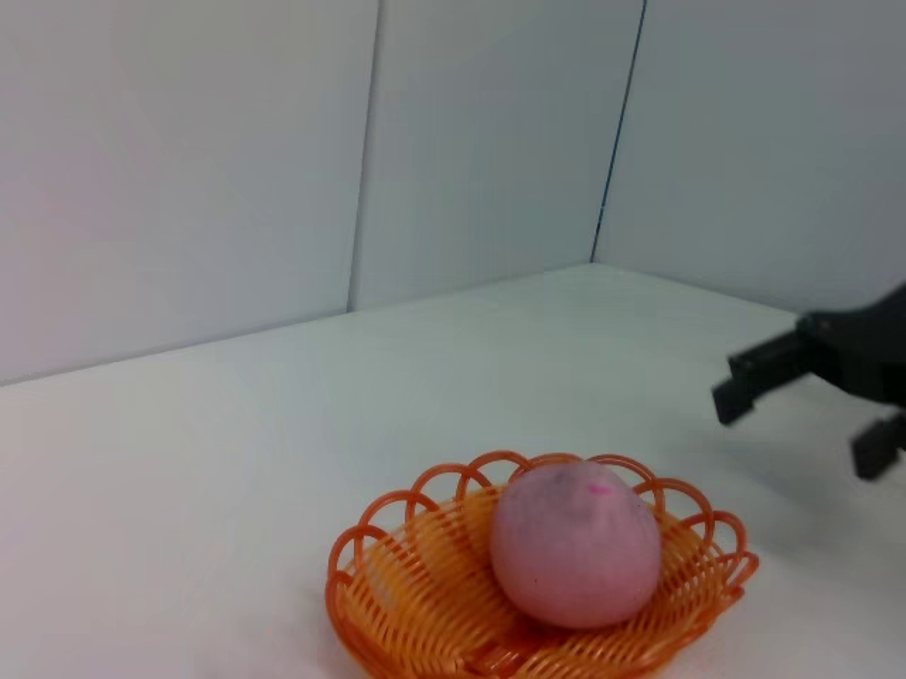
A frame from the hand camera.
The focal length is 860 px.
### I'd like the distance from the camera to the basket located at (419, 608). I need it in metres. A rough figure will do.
Approx. 0.31 metres.

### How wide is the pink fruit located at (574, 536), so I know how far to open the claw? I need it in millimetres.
Approx. 61 millimetres.

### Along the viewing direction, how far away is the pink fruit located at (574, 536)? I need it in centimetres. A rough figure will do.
Approx. 30 centimetres.

